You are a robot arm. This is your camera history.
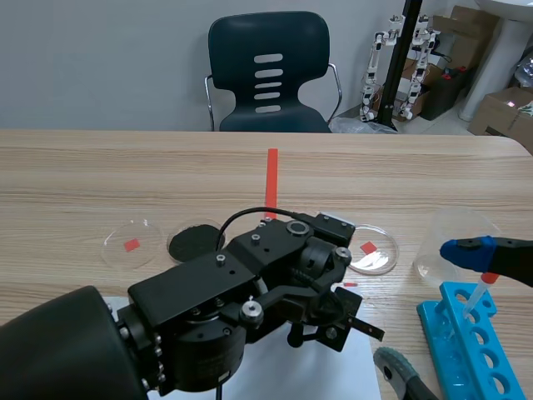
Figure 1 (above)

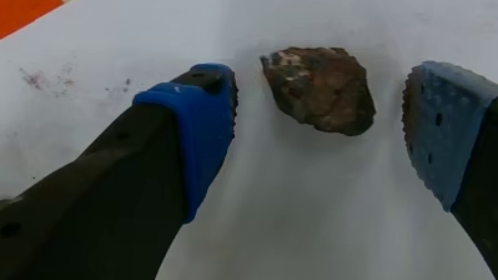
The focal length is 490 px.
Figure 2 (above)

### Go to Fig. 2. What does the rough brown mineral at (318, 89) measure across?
2.2 cm.

